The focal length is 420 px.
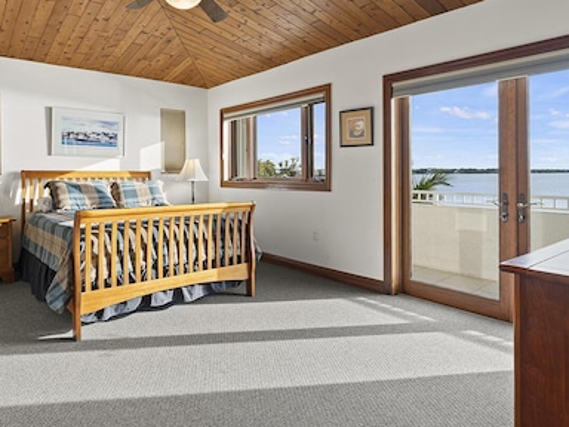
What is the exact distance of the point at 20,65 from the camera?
4.28m

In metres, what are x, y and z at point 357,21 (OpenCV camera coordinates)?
(0.65, -1.79, 3.91)

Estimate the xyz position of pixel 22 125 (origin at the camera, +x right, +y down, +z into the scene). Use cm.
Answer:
(-301, -101, 434)

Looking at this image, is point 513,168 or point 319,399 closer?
point 319,399

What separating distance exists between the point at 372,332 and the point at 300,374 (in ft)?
2.95

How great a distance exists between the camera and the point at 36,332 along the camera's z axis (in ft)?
9.24

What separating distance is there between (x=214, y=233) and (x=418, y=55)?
2.40 meters

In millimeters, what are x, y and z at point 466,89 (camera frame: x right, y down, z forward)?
(1481, -1046, 3704)

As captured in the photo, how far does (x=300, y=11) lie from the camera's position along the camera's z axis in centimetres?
383

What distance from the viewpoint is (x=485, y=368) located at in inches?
106

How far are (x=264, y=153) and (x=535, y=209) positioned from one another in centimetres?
316

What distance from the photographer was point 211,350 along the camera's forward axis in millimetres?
2710

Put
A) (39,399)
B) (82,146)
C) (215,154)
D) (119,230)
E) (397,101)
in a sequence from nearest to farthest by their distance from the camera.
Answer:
(39,399) → (119,230) → (397,101) → (82,146) → (215,154)

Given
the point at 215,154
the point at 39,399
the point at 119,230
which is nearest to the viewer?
the point at 39,399

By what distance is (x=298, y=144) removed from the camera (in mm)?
5135

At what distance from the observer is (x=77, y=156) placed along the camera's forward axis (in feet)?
15.7

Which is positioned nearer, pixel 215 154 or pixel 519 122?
pixel 519 122

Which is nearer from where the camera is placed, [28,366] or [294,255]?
[28,366]

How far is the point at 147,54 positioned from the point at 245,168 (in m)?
2.04

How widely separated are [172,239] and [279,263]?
2081 mm

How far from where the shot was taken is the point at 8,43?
3.93m

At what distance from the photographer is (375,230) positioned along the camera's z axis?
13.9ft

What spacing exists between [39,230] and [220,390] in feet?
8.58
